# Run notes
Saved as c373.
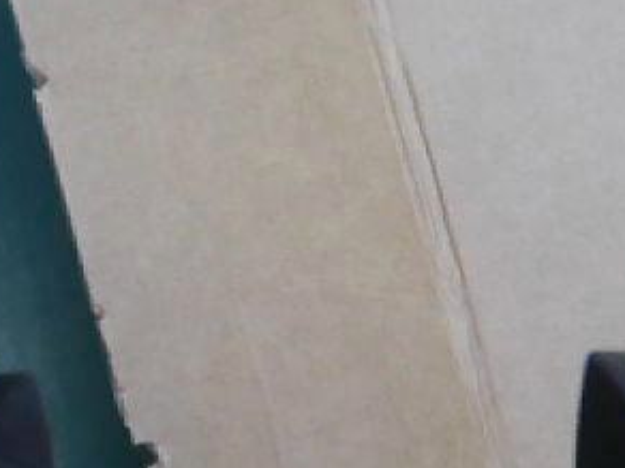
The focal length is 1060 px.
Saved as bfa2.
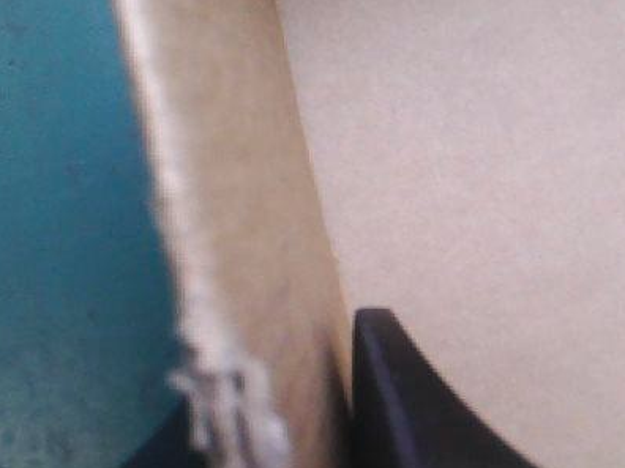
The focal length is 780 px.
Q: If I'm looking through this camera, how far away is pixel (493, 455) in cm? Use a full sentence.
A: From the viewpoint of this photo, pixel (493, 455) is 7.9 cm away.
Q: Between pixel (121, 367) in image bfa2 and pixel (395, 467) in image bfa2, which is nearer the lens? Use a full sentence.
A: Comparing how far pixel (395, 467) in image bfa2 and pixel (121, 367) in image bfa2 are from the camera, the nearer is pixel (395, 467) in image bfa2.
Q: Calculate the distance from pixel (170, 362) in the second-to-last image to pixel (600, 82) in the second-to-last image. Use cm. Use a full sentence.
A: Pixel (600, 82) in the second-to-last image lies at a distance from pixel (170, 362) in the second-to-last image of about 14.1 cm.
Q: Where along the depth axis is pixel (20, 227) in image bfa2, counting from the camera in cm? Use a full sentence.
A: Measured from the camera, pixel (20, 227) in image bfa2 is 17.7 cm away.
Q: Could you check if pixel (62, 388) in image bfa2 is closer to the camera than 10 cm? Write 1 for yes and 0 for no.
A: 0
